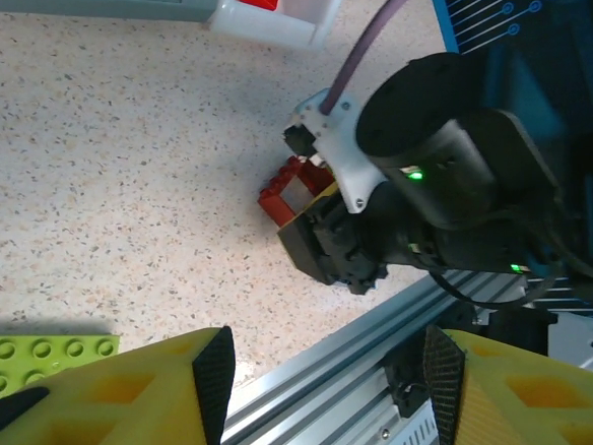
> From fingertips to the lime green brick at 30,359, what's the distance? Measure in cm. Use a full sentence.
The Euclidean distance from the gripper fingertips to the lime green brick at 30,359 is 20.7 centimetres.
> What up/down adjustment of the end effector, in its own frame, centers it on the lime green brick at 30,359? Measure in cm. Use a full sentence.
The TCP, moving up or down in the gripper's frame to center on the lime green brick at 30,359, needs to go 9.9 centimetres down.
